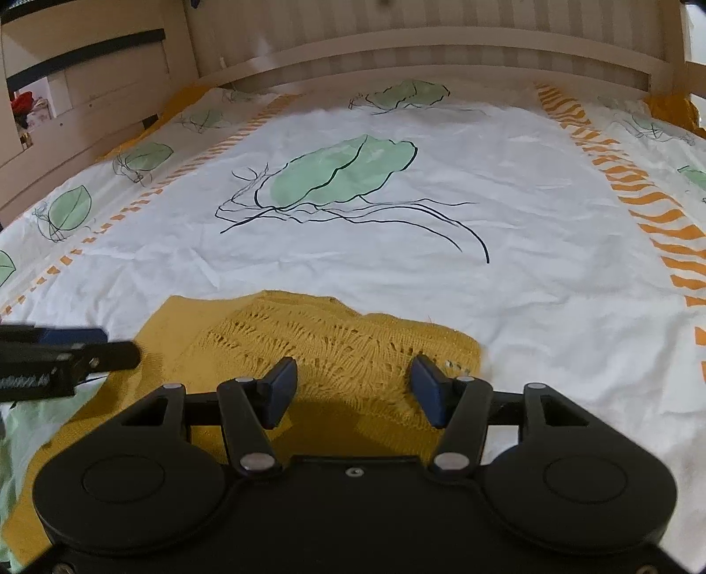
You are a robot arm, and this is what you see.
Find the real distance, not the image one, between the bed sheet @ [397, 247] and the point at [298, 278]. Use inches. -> 3.1 inches
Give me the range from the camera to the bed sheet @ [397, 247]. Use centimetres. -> 25.2 centimetres
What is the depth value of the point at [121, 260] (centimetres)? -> 34.9 centimetres
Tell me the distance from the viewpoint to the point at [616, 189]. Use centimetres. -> 27.8 centimetres
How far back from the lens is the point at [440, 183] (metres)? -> 0.332 metres
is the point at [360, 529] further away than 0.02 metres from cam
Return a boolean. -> true
